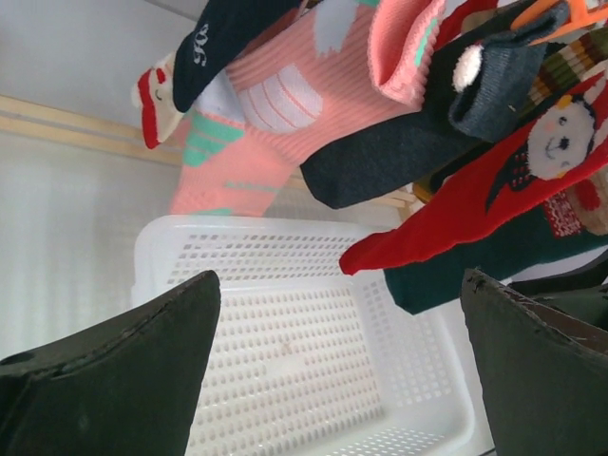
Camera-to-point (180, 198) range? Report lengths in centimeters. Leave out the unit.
35.4
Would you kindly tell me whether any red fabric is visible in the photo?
Yes, there is.
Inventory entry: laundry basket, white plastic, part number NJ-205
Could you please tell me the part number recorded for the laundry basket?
NJ-205
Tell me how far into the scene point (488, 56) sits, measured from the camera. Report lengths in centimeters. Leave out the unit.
18.1
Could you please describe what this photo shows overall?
Several colourful knitted items that look like socks hang at the top and right of the view, in pink, red and dark shades. Below them is a white plastic basket or bin with a perforated pattern. Two dark gripper fingers reach in from the lower left and right.
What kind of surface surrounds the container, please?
It is a plain, pale whitish-grey surface with a light wood-coloured strip running across it.
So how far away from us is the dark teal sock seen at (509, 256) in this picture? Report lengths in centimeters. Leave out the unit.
28.4
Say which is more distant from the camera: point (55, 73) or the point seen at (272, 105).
point (55, 73)
